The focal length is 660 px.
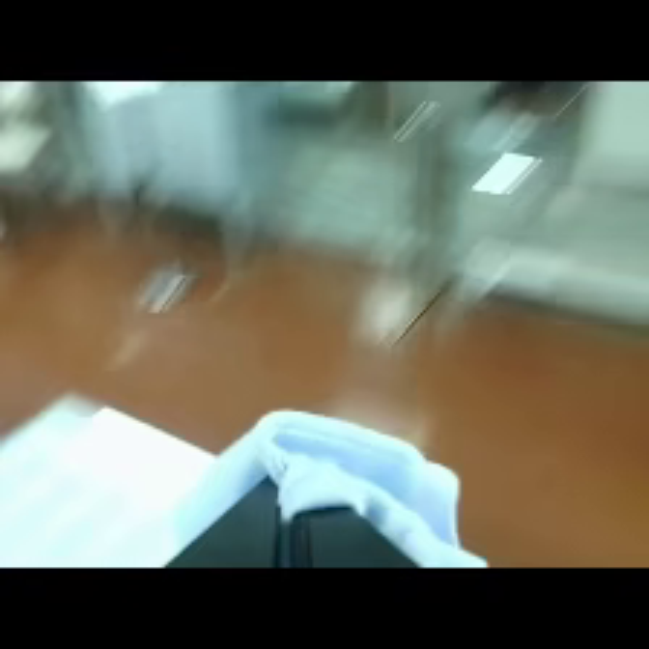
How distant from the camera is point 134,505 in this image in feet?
3.09

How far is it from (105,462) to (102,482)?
0.135 ft

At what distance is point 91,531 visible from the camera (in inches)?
35.65

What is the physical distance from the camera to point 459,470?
0.99 m

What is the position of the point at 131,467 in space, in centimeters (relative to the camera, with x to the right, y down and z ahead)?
(-22.6, 16.2, 100.2)

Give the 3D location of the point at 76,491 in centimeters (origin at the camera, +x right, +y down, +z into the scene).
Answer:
(-29.8, 19.0, 96.4)

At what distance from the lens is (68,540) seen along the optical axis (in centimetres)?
89.4

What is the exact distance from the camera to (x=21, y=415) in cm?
112.1

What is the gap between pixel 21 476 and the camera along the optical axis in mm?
989

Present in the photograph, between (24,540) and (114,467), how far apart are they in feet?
0.53

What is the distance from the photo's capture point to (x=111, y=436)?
1.06 m

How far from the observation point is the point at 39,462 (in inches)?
39.85

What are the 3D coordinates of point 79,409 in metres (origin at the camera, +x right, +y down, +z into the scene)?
(-0.338, 0.083, 1.112)

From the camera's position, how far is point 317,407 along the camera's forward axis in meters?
1.13

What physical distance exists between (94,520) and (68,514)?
40 mm
